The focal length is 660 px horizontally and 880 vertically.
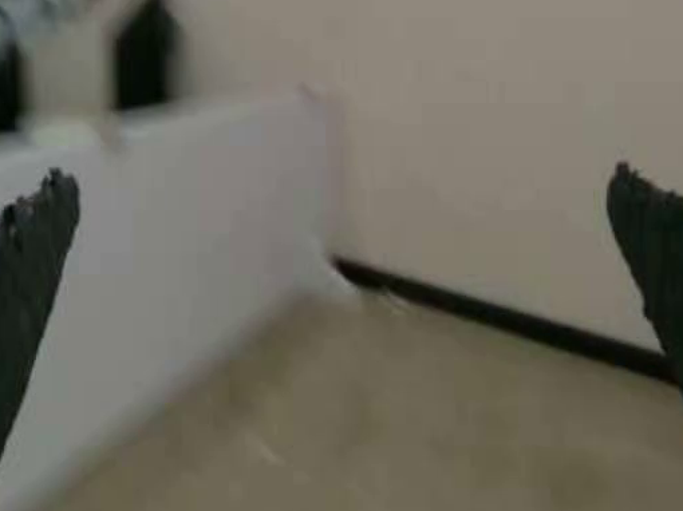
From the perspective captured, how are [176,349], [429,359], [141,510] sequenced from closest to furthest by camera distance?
[141,510] < [176,349] < [429,359]

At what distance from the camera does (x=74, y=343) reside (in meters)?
0.978

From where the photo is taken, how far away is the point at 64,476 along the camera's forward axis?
999 mm

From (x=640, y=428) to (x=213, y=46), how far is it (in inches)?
52.49

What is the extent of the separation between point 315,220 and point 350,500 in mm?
759

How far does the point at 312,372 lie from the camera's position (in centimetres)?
140.3

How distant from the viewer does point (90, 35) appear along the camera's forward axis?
2092mm

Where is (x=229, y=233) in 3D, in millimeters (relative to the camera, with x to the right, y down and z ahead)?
(-235, -37, 1351)

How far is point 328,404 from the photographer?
1.315 m

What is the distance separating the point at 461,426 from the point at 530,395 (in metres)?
0.218

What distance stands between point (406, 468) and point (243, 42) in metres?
1.087

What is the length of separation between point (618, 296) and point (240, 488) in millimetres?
969

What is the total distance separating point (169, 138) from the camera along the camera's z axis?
1116 mm

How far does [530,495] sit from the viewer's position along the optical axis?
3.810 feet

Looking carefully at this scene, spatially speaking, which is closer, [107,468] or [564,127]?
[107,468]

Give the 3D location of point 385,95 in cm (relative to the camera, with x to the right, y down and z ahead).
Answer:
(11.2, -31.8, 170.7)

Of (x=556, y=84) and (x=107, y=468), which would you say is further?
(x=556, y=84)

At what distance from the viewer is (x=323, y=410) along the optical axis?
1.294 meters

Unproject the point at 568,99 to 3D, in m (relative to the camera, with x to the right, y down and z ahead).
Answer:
(0.520, -0.272, 1.524)

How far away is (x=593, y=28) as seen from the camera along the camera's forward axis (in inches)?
58.00

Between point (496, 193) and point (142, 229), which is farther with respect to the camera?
point (496, 193)

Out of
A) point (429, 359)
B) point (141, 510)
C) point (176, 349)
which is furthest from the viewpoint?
point (429, 359)

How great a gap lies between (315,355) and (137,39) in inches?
37.85
